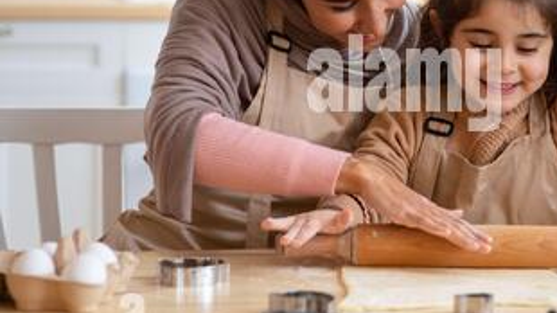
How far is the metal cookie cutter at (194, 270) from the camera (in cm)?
218.5
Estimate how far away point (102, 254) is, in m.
2.083
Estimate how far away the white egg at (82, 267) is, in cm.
204.6
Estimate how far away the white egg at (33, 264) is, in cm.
205.6
